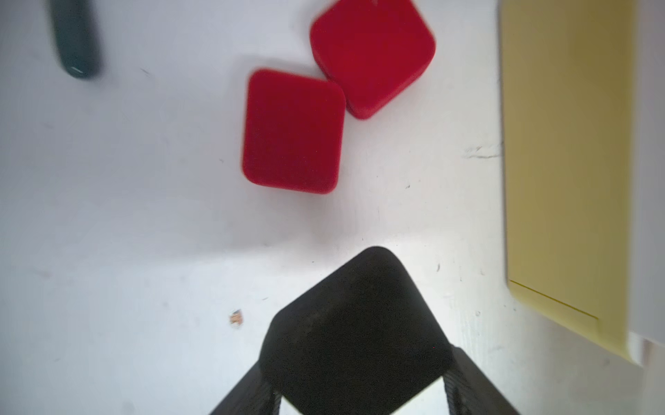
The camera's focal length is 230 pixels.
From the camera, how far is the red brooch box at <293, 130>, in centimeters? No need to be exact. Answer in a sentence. From where the picture was taken, the red brooch box at <293, 130> is about 13 centimeters away.
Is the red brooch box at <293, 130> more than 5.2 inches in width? no
